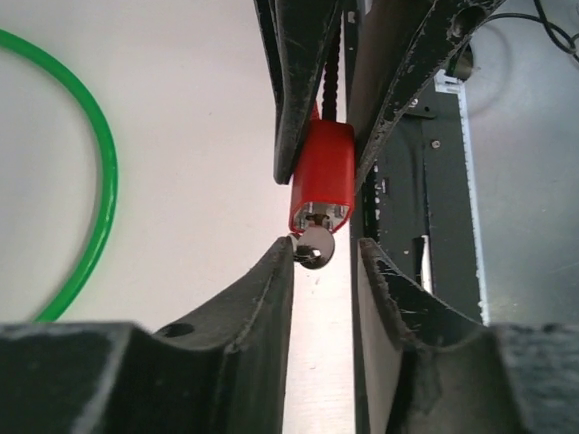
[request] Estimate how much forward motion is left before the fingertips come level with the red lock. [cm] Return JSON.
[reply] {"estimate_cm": 1.0}
